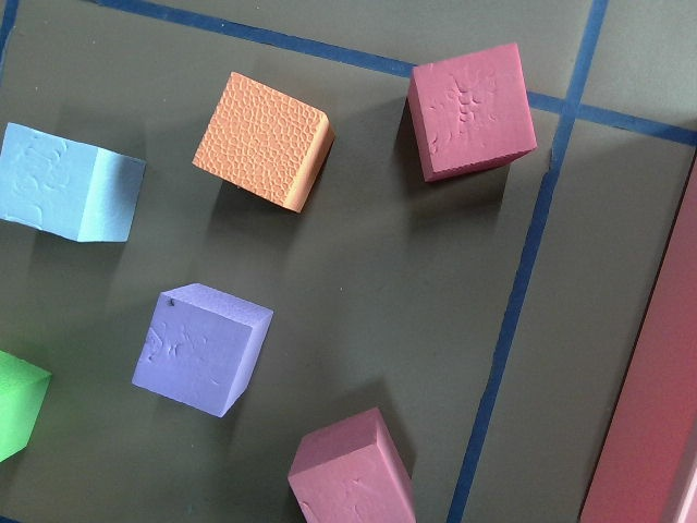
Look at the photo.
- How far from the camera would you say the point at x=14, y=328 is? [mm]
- Roughly 369 millimeters.
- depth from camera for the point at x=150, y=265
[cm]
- Maybe 36.0 centimeters.
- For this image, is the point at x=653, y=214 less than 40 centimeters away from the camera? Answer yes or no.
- Yes
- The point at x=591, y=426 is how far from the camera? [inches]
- About 13.5 inches from the camera.
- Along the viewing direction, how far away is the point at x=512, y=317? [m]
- I'd estimate 0.344 meters.
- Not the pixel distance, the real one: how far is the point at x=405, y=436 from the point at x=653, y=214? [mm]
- About 225 millimeters, straight-line.
